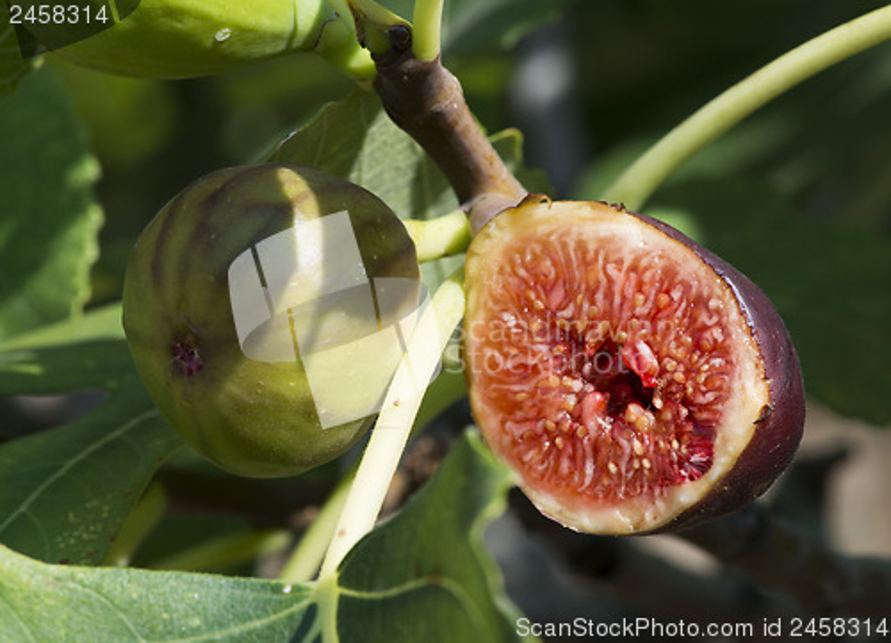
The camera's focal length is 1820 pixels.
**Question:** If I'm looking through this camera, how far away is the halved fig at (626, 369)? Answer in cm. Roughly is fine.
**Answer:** Roughly 28 centimetres.

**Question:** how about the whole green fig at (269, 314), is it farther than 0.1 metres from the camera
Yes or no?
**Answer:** Yes.

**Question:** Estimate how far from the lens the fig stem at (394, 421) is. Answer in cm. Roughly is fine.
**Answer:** Roughly 24 centimetres.

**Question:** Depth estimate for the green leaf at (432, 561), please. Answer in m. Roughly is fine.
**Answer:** Roughly 0.22 metres.

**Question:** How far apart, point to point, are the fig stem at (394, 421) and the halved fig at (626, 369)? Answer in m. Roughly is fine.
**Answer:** Roughly 0.06 metres.

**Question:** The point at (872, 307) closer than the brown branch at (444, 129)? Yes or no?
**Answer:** No.

